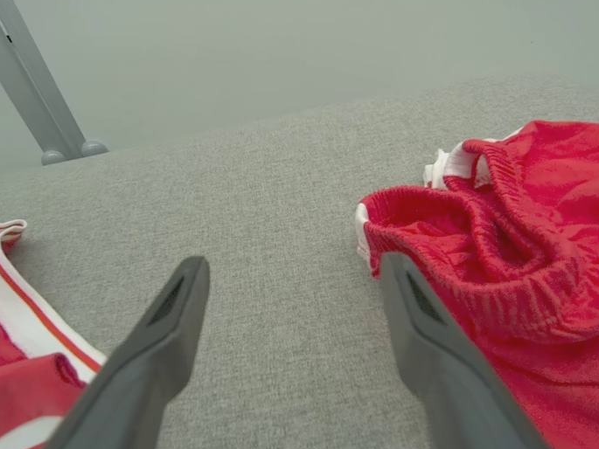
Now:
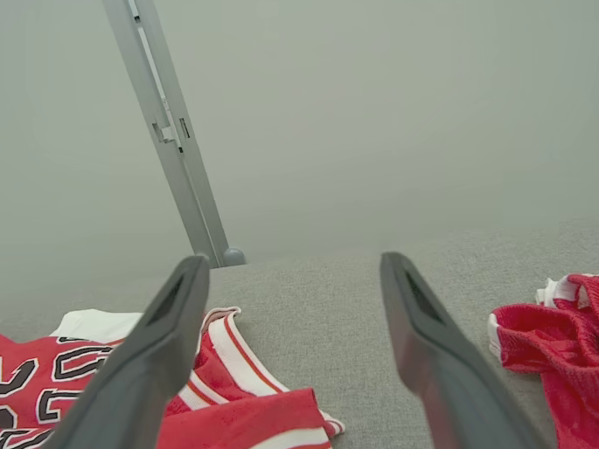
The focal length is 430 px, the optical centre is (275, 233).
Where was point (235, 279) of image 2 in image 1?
[50, 180]
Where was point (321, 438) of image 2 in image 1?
hidden
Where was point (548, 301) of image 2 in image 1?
[437, 181]
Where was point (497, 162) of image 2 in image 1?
[393, 21]
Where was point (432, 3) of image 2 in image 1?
out of view
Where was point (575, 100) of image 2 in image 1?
out of view
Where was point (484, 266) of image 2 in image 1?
[365, 140]
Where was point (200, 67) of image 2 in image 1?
out of view
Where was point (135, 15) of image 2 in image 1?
out of view
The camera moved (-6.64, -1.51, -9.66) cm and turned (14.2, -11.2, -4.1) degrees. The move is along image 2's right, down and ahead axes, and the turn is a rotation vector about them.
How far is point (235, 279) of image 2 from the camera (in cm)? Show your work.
Match in image 1: (50, 180)
Lens distortion: small
With the camera's turn undone = (50, 180) rotated by (-14.2, 11.2, 4.1) degrees = (149, 275)
Shift in x = 149 - 235 = -86 px
Pixels from centre = 149 - 275 = -126 px
Depth = (focal length × move right - pixels from centre × move ahead) / shift = (430 × (-6.64) - (-126) × (-9.66)) / (-86) = (-2855.2 - 1217.16) / (-86) = -4072.36 / (-86) = 47.4 cm
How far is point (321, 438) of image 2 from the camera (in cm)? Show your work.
Match in image 1: hidden, so can't triangulate
Depth ≈ 22.9 cm
